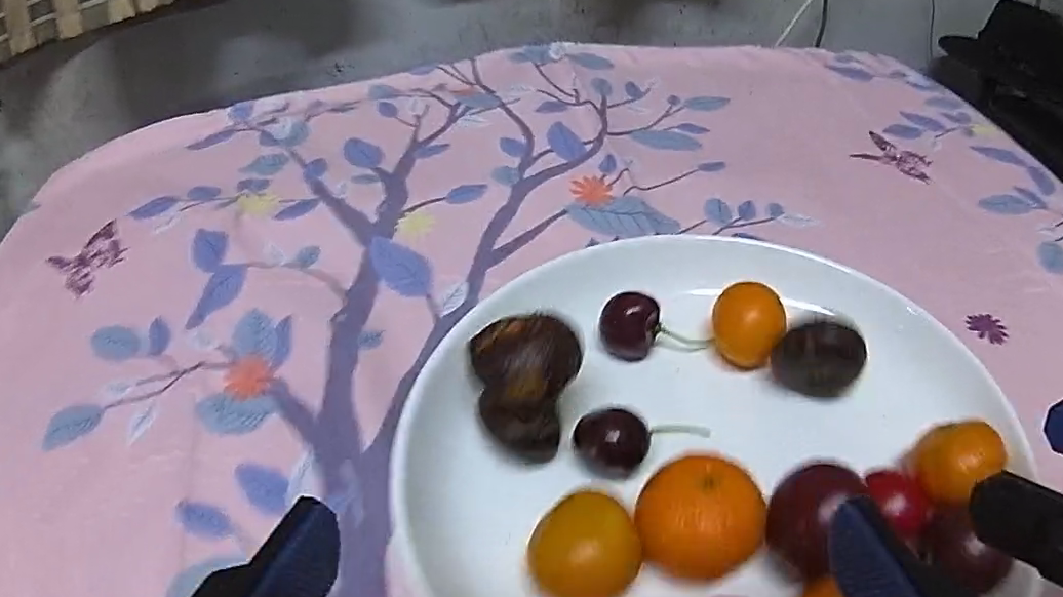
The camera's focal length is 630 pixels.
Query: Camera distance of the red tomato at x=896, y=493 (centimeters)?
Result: 20.6 cm
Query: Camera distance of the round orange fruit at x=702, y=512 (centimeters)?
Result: 19.6 cm
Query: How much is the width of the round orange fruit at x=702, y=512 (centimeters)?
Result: 4.3 cm
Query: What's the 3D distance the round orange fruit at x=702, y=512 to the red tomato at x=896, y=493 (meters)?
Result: 0.077 m
